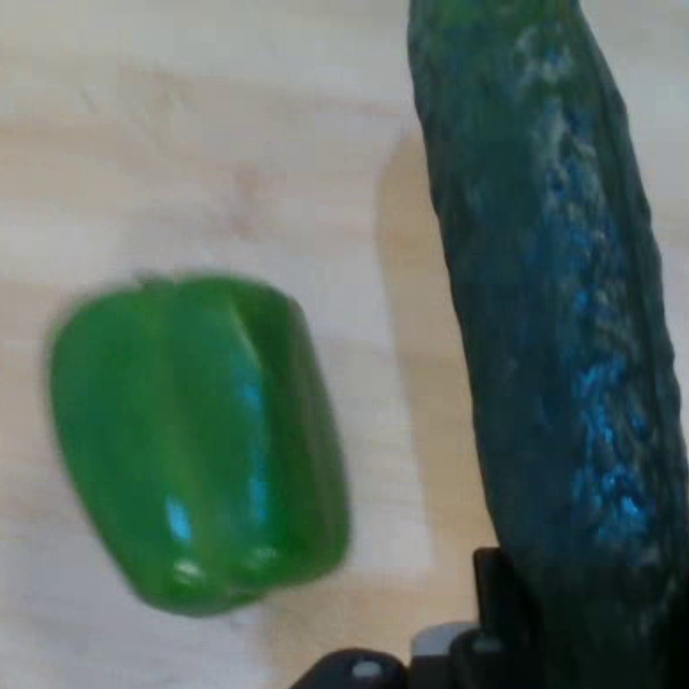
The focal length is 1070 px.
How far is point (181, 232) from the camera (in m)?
0.320
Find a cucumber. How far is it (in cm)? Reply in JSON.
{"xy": [567, 390], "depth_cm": 15.8}
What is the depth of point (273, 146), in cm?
31.8
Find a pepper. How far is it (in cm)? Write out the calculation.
Pixel: (195, 445)
Opposite edges: (148, 278), (251, 602)
Size in the image = sqrt((251 - 148)**2 + (602 - 278)**2) = 340 px
True size ~ 8.2 cm
Distance from the camera = focal length * true size / size in the image = 1070 * 8.2 / 340 = 25.8 cm
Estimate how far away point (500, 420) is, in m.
0.164
